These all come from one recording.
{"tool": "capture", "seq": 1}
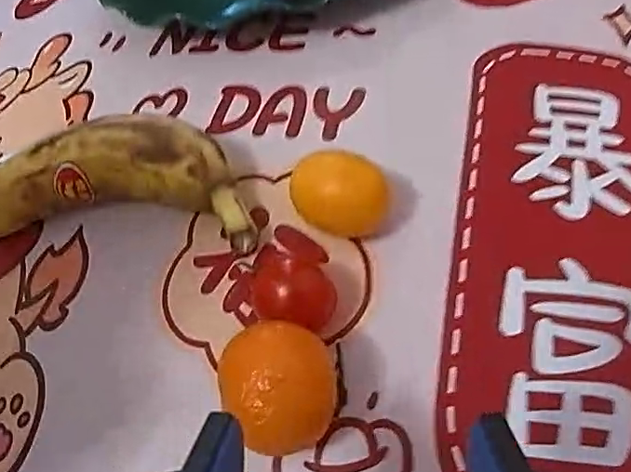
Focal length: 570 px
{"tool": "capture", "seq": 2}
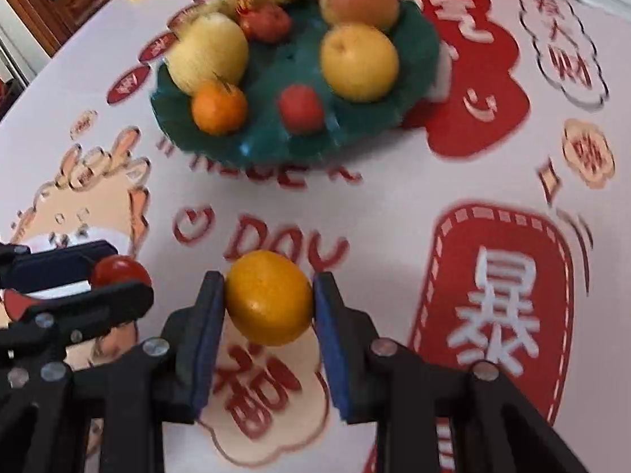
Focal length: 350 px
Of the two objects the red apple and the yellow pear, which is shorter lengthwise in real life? red apple
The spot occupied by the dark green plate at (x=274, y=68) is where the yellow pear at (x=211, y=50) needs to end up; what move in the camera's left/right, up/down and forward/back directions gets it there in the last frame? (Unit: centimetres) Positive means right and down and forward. (4.7, 0.1, 3.8)
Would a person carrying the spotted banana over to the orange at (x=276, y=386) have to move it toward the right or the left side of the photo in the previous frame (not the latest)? right
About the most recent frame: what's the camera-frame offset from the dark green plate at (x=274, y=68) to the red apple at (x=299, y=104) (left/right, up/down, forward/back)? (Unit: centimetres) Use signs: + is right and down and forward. (1.5, 4.9, -6.7)
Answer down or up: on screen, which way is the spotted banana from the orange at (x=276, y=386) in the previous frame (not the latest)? up
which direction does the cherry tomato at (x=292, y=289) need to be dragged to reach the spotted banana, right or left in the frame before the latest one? left
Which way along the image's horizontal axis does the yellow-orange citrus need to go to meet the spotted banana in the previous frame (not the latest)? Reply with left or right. left
